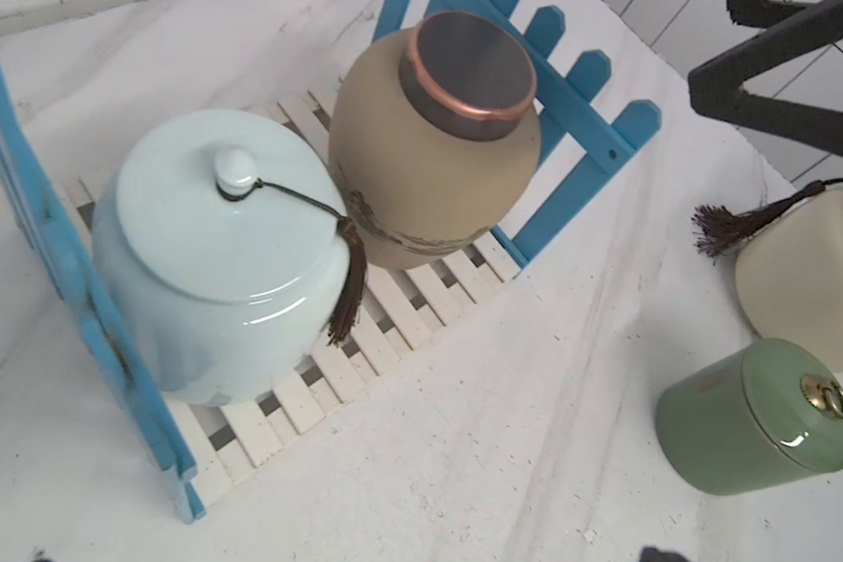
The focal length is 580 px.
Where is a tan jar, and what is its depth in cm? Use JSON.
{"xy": [436, 127], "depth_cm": 29.5}
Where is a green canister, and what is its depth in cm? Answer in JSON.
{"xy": [755, 423], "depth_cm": 34.6}
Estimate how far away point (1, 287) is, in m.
0.34
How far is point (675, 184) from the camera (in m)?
0.55
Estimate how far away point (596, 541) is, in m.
0.37
